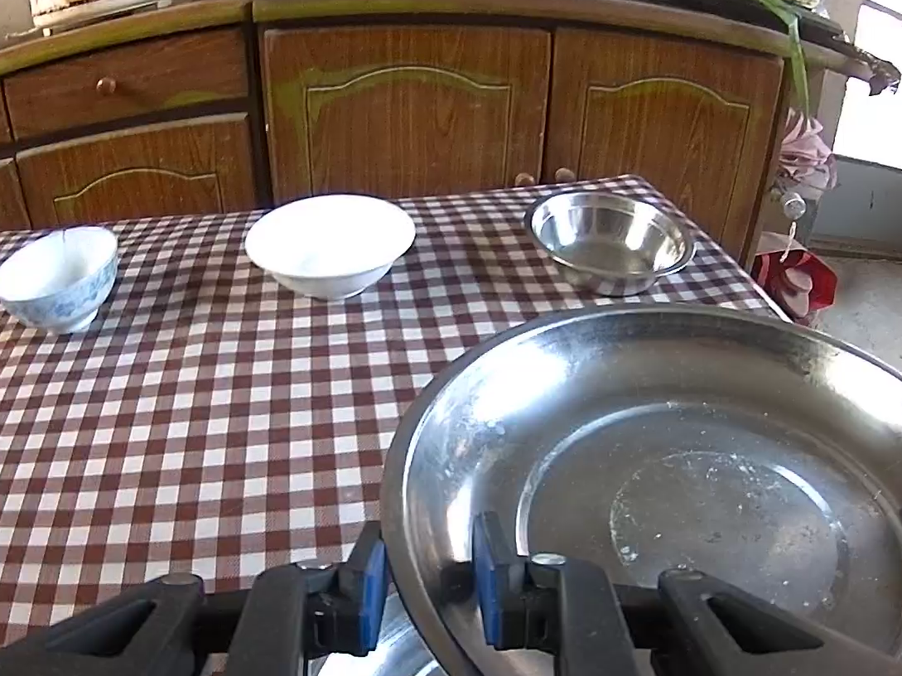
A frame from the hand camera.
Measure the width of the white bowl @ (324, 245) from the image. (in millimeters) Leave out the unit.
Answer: 148
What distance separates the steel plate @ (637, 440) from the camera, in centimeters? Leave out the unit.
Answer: 20.8
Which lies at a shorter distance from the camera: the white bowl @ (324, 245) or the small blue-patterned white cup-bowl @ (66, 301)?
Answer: small blue-patterned white cup-bowl
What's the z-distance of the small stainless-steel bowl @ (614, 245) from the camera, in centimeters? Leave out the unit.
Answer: 61.5
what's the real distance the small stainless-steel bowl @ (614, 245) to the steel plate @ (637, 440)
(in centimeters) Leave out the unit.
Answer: 45.6
